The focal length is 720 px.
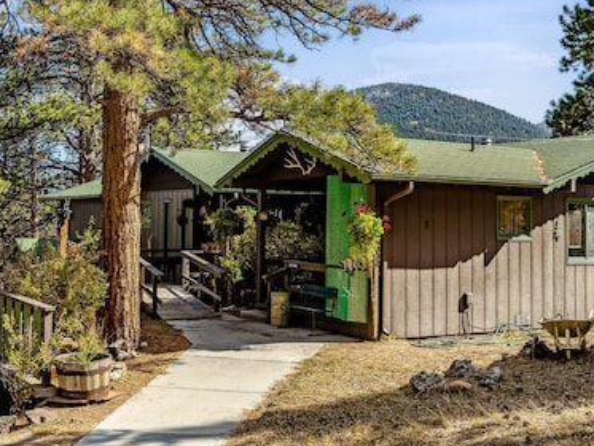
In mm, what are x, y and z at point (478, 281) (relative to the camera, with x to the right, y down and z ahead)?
(2885, 921, 11154)

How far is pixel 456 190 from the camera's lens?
11.0 metres

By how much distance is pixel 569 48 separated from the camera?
79.3 feet

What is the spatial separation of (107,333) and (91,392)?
2055 millimetres

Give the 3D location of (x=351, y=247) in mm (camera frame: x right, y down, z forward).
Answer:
(768, 349, 10064)

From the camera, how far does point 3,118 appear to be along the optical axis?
18705 millimetres

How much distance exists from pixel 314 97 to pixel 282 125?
717 mm

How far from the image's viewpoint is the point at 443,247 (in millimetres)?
10870

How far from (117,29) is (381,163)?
3.51 meters

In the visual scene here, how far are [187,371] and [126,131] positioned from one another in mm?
3111

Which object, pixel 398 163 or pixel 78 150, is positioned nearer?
pixel 398 163

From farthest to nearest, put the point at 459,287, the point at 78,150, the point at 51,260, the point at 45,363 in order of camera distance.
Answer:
the point at 78,150 > the point at 459,287 > the point at 51,260 > the point at 45,363

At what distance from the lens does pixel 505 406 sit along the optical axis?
6.21 meters

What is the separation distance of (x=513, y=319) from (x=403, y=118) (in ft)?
43.3

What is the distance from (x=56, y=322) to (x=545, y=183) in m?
7.23

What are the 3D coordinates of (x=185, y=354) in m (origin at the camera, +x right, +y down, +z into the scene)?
(-1.45, 1.73, 9.52)

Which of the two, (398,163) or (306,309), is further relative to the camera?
(306,309)

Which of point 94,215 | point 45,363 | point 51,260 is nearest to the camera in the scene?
point 45,363

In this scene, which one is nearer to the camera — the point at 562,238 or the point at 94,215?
the point at 562,238

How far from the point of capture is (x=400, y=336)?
10.5m

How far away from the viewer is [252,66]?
976 centimetres

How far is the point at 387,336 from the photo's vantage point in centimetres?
1039

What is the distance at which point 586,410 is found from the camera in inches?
230
